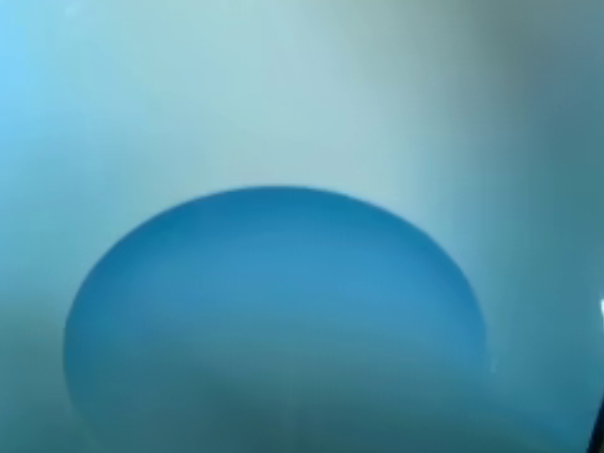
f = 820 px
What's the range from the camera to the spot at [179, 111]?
about 65 millimeters
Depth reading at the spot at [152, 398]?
about 77 millimeters
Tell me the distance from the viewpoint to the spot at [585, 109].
about 67 millimeters
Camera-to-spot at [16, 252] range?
about 70 millimeters
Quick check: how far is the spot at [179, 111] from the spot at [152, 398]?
about 29 millimeters
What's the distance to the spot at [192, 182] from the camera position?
about 68 millimeters
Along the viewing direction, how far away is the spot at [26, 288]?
about 71 millimeters
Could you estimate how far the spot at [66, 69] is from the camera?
about 63 millimeters
